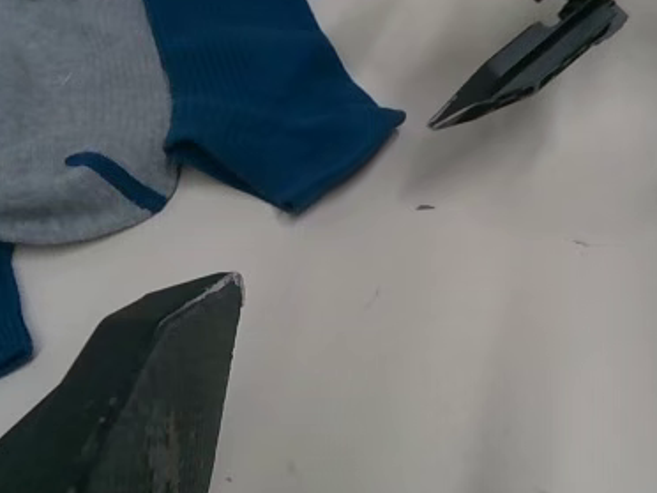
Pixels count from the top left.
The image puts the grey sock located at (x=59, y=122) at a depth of 0.291 m.
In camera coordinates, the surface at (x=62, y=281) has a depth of 0.248 m.
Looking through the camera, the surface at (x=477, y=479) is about 0.195 m away.
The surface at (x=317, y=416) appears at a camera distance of 0.211 m.
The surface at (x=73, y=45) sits 0.332 m from the camera.
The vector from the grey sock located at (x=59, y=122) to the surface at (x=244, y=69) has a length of 0.077 m.
